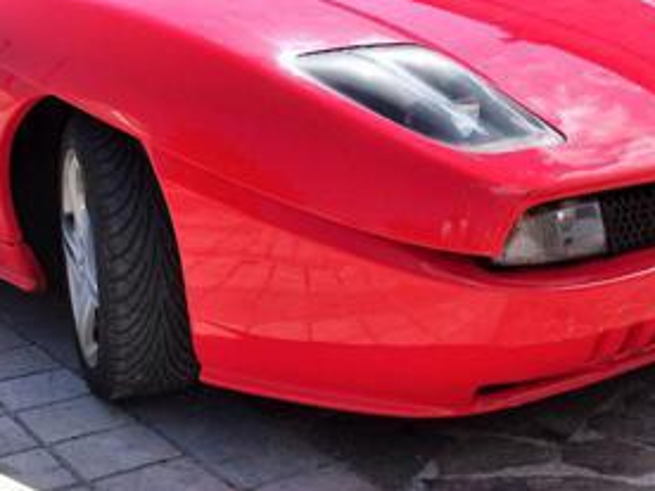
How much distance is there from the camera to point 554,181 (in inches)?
85.8

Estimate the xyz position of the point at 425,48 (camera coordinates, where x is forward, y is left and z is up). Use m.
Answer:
(2.45, -0.20, 0.40)

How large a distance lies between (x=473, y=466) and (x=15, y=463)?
0.97 metres

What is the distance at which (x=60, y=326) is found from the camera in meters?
3.47

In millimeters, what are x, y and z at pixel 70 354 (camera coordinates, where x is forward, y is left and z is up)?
(3235, 685, -290)

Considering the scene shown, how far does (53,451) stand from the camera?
104 inches

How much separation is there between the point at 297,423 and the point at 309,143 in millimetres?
792

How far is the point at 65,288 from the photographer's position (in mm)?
3290

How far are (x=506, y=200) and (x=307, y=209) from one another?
369mm

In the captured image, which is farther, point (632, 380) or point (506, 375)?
point (632, 380)

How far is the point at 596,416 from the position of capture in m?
2.76

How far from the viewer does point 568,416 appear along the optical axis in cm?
276

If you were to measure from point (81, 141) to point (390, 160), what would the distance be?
0.84 m

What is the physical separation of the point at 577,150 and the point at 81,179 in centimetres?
112

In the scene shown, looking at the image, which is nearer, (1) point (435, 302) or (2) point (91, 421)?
(1) point (435, 302)

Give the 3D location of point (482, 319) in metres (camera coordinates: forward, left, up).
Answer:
(2.18, -0.28, -0.13)

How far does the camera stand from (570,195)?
221 cm

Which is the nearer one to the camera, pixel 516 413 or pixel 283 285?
pixel 283 285

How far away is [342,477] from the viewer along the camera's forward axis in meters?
2.51

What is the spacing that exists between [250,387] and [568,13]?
1183mm

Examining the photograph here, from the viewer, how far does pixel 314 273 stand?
2276 millimetres
